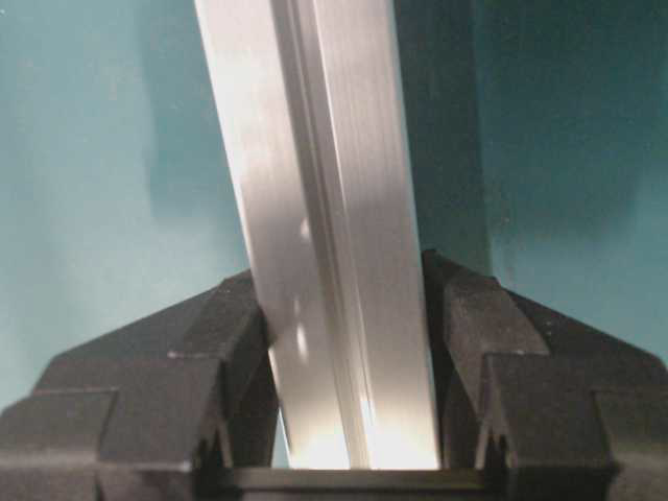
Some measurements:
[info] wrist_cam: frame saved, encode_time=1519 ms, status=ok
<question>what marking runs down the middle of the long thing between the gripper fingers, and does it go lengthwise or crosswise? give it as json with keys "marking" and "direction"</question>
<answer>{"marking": "groove", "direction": "lengthwise"}</answer>
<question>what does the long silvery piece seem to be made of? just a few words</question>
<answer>shiny metal, maybe aluminium</answer>
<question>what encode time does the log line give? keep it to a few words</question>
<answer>1519 ms</answer>
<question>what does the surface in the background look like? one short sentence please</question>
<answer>it's a plain teal surface with some darker shadows on it.</answer>
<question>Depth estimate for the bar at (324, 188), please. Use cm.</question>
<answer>Roughly 11.7 centimetres.</answer>
